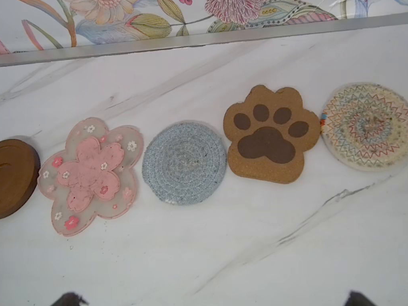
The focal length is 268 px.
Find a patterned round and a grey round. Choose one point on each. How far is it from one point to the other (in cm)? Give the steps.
Patterned round: pixel (369, 126), depth ≈ 31.1 cm
Grey round: pixel (184, 164), depth ≈ 33.8 cm
Offset in the image plane ≈ 22.2 cm
Depth offset = 33.8 − 31.1 = 2.7 cm
Distance = √(offset in the image plane² + depth offset²) = √(22.2² + 2.7²) = 22.4 cm
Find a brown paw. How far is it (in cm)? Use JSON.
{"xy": [270, 133], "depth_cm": 33.0}
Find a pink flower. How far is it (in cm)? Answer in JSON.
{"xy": [90, 173], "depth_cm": 36.1}
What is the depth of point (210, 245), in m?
0.302
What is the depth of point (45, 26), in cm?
45.7
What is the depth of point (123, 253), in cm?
31.7
